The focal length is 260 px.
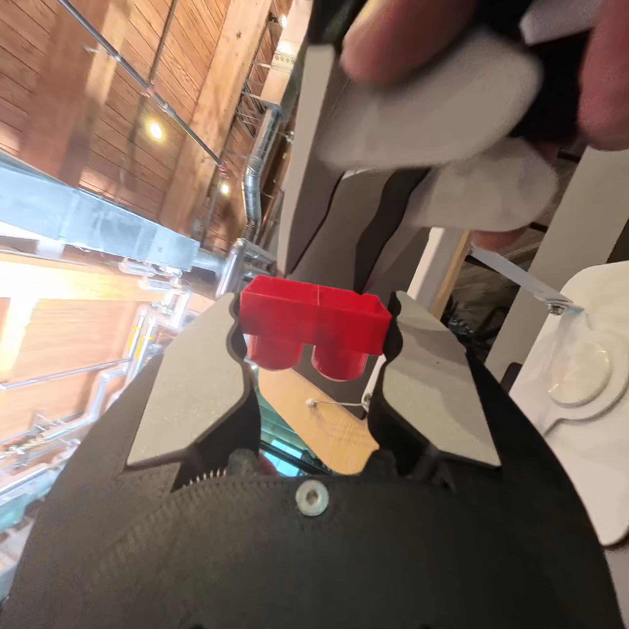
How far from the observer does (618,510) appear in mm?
176

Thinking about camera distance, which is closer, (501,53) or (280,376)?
(501,53)

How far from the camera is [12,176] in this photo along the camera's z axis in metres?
1.187

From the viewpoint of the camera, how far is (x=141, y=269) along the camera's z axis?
7.507 feet

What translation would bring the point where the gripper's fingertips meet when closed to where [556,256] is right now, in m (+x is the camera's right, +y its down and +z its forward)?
(0.323, -0.067, 0.210)

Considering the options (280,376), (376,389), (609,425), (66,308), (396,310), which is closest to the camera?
(376,389)

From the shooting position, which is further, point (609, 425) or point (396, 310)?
point (609, 425)

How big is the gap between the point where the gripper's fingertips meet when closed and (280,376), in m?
0.225

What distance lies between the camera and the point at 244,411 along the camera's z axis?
0.070 meters

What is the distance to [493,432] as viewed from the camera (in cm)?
6.4

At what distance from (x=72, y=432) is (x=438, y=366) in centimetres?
376.9

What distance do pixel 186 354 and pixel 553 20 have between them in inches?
5.38

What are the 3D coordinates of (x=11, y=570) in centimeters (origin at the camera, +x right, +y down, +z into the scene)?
(-253.1, 213.5, 220.3)

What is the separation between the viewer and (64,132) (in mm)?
1719

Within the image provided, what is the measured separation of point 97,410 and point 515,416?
367.3 cm

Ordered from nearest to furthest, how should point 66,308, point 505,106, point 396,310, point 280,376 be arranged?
point 505,106
point 396,310
point 280,376
point 66,308

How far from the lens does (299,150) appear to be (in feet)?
0.263

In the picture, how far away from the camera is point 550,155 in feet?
0.287

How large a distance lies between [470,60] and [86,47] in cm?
271.2

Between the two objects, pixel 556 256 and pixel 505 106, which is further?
pixel 556 256

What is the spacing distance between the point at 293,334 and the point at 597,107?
0.109 metres

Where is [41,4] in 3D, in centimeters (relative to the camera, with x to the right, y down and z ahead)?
(-168.0, -190.8, 162.4)

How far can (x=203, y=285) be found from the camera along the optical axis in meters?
3.581

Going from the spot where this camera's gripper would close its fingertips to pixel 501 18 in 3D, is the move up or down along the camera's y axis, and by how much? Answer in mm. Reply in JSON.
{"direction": "up", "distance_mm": 49}

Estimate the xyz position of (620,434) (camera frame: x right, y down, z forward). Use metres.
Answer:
(0.224, 0.088, 0.193)

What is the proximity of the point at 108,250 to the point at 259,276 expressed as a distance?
7.005 ft

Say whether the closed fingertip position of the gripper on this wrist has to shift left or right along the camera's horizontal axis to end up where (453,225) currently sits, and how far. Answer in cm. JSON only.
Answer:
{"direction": "right", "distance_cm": 5.2}
